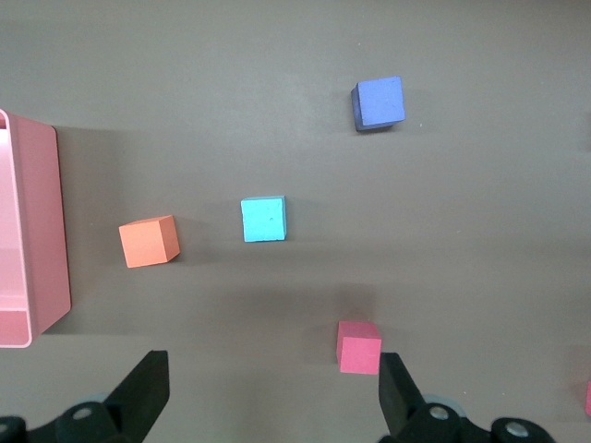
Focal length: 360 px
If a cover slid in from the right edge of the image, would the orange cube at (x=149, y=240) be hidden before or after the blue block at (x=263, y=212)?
After.

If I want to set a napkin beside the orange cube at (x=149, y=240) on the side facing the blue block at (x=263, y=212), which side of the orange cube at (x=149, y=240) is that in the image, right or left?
Right.

